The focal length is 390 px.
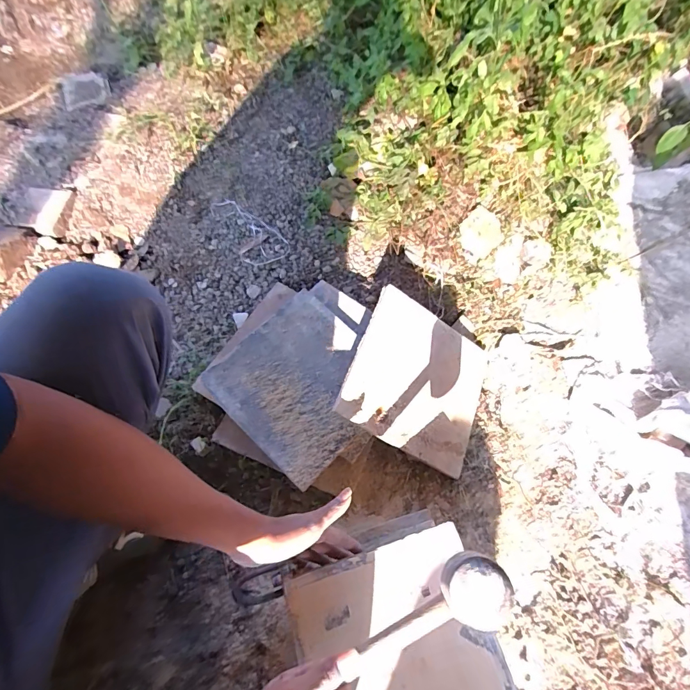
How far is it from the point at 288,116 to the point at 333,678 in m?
1.038

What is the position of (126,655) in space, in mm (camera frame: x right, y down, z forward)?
(-300, 426, 530)

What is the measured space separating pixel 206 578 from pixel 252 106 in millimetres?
972

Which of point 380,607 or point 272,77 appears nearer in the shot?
point 380,607

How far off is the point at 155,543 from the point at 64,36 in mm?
1334

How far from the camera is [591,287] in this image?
808mm

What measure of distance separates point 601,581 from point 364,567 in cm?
40.1

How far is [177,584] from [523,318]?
0.760 m

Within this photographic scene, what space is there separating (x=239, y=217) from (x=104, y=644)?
0.754 meters

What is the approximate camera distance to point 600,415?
2.288 ft

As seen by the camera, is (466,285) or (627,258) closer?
(466,285)

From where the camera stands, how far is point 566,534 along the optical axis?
2.053ft

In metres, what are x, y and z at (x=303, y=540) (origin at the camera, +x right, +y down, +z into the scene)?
(-0.044, 0.210, 0.414)

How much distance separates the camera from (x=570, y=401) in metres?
0.712

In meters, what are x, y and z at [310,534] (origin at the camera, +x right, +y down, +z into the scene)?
(-0.037, 0.204, 0.414)

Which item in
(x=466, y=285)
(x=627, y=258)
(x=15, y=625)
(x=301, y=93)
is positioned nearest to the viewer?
(x=15, y=625)

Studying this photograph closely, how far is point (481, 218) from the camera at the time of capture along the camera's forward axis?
817mm

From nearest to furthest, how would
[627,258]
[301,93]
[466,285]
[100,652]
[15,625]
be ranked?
[15,625]
[100,652]
[466,285]
[627,258]
[301,93]

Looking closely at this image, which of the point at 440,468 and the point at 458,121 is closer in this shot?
the point at 440,468

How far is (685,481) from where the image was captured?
0.668m

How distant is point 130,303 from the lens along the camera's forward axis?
1.211 ft

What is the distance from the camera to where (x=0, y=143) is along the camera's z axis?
862 mm

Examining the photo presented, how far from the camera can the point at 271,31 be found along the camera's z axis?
0.979m
